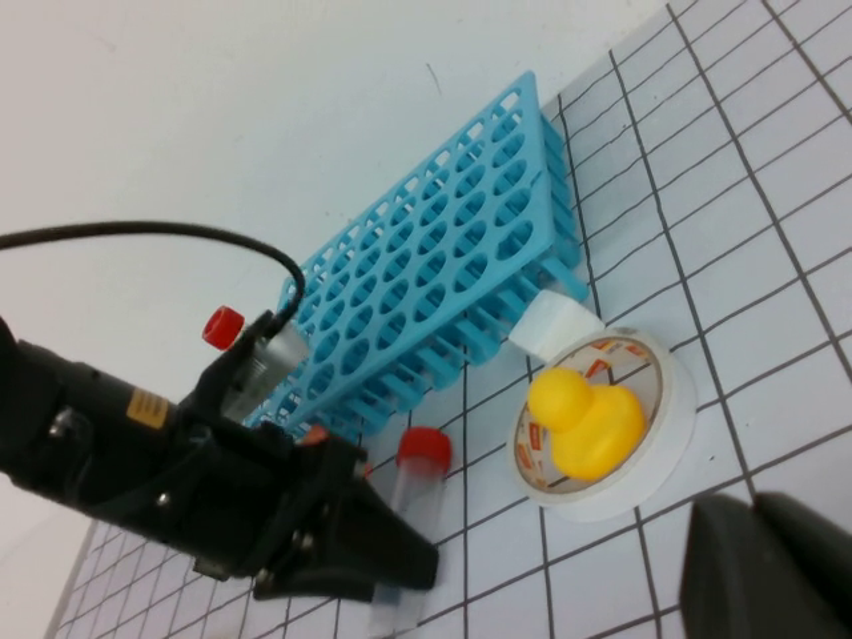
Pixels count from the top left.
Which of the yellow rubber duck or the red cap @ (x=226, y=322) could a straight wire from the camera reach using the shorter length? the yellow rubber duck
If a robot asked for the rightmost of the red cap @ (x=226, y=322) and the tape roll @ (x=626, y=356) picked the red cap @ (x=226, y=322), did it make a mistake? yes
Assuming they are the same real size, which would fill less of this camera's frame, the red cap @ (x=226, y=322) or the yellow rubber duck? the red cap
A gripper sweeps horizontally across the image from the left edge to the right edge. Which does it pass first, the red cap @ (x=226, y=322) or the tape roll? the red cap
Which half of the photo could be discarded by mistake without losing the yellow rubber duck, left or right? left
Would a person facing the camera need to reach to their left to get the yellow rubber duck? yes
